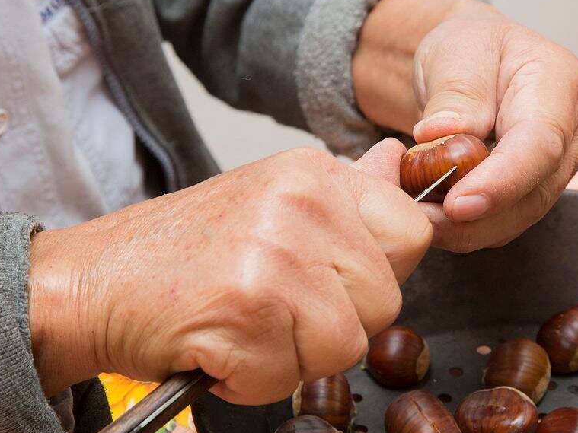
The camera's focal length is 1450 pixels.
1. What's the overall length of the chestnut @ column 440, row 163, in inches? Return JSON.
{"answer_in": 1.3}
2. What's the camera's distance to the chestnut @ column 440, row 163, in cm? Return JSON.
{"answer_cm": 49.5}
